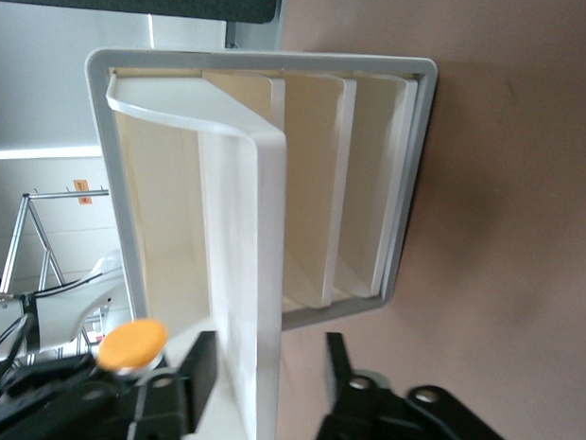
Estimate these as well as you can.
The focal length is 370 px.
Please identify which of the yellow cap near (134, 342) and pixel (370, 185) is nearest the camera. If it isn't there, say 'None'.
the yellow cap near (134, 342)
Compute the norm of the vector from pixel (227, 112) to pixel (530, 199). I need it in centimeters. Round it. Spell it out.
twenty-three centimetres
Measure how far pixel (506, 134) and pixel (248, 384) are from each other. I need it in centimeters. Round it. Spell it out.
twenty-six centimetres
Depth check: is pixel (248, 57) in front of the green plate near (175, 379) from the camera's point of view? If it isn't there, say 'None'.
None
